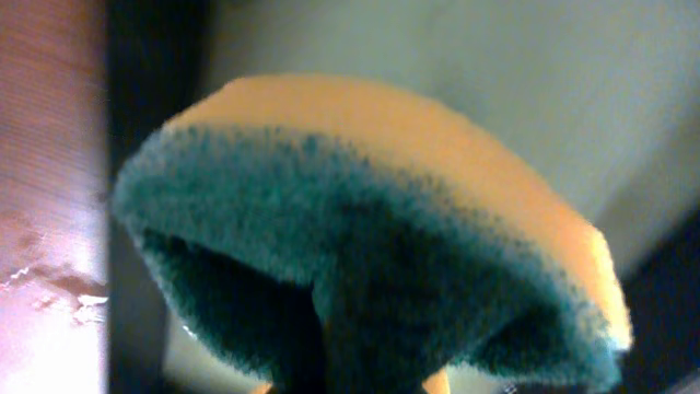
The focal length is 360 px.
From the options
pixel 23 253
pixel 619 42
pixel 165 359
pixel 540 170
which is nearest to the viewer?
pixel 619 42

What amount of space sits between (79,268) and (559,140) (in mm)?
213

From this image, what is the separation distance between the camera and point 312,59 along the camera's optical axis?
0.372ft

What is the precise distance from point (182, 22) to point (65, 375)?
23.1 cm

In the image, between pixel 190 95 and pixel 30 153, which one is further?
pixel 30 153

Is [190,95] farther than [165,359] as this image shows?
No

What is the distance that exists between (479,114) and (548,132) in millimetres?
24

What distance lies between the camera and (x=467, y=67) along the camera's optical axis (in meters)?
0.11

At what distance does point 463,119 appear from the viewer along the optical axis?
118 mm

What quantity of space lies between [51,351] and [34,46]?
6.87 inches

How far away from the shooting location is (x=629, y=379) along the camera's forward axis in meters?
0.12

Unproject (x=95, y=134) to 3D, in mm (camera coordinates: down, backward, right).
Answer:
(-24, -134, -98)

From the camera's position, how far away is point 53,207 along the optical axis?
152mm

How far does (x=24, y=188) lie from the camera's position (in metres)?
0.15

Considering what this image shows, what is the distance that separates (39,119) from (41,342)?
14.1 centimetres

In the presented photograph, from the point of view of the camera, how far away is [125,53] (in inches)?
3.51

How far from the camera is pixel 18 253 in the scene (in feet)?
0.55

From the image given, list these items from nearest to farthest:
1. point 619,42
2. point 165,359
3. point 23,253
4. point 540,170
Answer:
1. point 619,42
2. point 540,170
3. point 23,253
4. point 165,359

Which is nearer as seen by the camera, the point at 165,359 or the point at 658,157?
the point at 658,157

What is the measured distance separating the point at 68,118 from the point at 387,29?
12.2cm

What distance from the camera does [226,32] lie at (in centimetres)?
11.1

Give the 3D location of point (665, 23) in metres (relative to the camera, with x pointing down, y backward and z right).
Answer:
(-0.049, -0.100, 0.089)

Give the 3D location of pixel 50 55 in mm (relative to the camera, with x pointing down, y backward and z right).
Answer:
(-49, -121, -104)
